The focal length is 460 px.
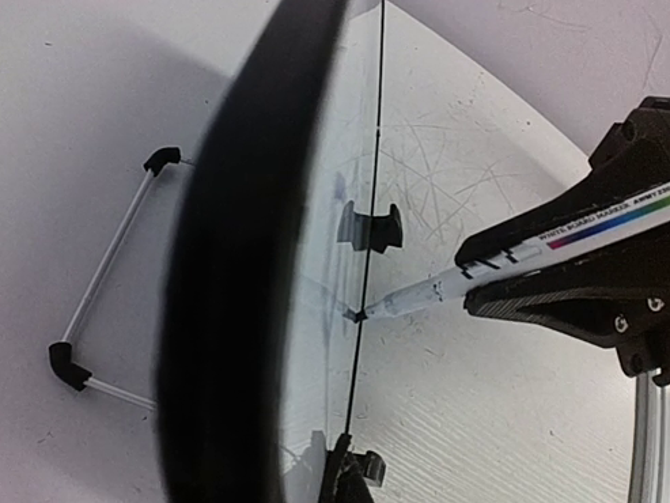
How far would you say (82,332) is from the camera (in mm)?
208

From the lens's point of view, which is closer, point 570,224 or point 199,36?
point 570,224

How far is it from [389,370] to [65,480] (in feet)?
0.622

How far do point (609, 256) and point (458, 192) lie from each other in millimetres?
287

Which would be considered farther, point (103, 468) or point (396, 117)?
point (396, 117)

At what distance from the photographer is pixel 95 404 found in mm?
192

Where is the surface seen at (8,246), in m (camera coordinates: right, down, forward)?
(-0.178, -0.001, 0.210)

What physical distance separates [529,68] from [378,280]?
505 mm

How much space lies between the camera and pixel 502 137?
51.2 centimetres

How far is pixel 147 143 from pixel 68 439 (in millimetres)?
197

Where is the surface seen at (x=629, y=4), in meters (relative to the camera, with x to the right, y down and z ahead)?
(0.413, -0.333, 0.487)

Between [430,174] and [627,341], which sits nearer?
[627,341]

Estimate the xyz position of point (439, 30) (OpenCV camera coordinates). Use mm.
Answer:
(165, -339, 648)

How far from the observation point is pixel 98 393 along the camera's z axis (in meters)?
0.196

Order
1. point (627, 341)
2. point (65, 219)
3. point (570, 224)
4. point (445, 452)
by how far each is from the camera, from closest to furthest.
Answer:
point (570, 224) < point (627, 341) < point (65, 219) < point (445, 452)

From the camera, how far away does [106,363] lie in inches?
8.08

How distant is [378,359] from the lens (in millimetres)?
275

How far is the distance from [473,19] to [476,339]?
514 mm

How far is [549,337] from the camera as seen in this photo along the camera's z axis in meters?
0.355

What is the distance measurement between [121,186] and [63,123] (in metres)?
0.070

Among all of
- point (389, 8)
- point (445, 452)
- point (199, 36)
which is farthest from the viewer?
point (389, 8)

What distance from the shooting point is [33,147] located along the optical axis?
24.7cm

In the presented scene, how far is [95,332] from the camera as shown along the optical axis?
0.211 metres
